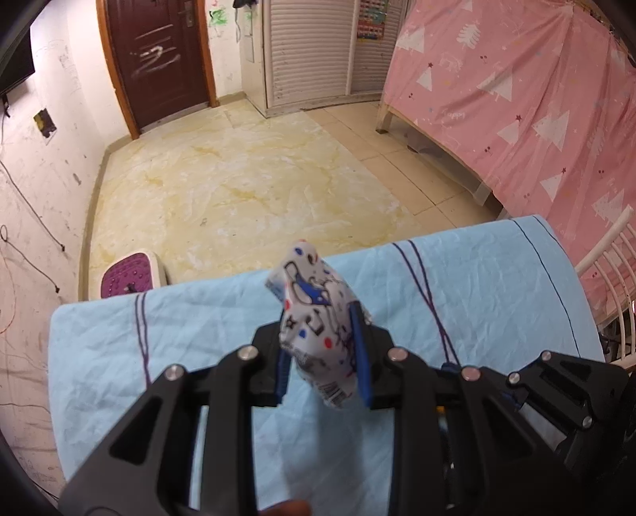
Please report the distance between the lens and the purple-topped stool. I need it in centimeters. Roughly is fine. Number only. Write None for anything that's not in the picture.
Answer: 81
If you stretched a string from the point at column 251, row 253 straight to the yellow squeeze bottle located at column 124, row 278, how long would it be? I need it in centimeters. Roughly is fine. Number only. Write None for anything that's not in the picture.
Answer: None
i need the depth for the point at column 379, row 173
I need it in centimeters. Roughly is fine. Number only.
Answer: 140
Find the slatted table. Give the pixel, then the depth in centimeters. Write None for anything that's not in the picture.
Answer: None
